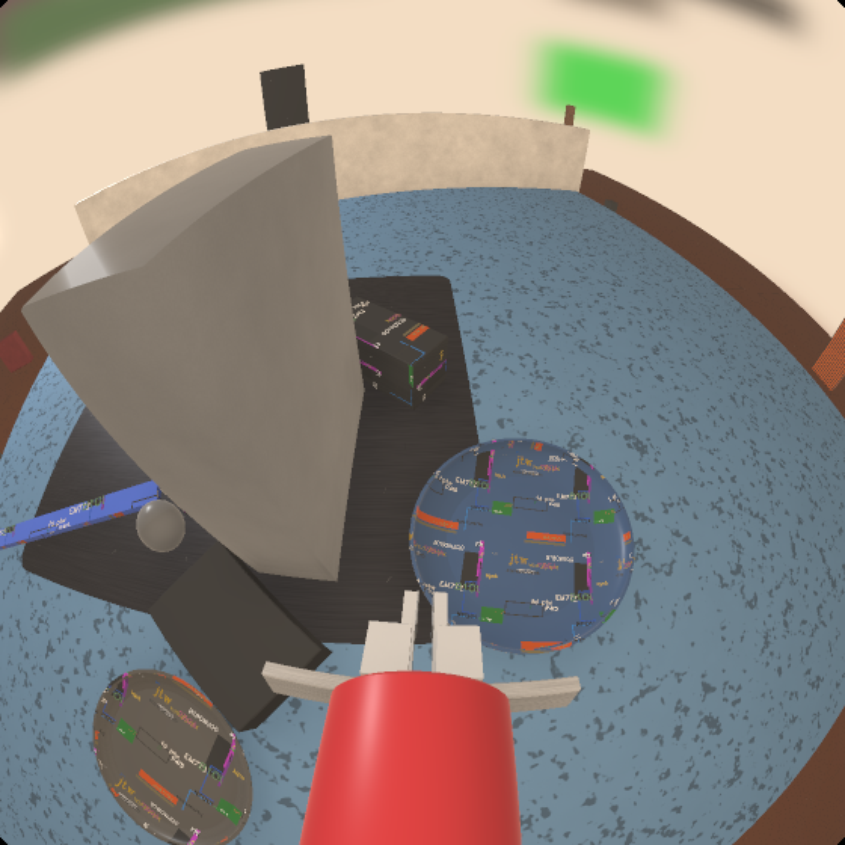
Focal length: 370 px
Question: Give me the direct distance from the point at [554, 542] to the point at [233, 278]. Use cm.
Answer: 24.4

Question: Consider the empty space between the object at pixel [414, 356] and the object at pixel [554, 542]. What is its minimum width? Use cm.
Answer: 6.6

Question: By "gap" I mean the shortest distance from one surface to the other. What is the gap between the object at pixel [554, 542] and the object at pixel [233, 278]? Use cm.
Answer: 4.7

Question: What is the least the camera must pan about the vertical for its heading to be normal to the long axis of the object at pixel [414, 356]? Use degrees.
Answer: 37

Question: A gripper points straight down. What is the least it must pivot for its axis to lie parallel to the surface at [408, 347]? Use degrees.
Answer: 90

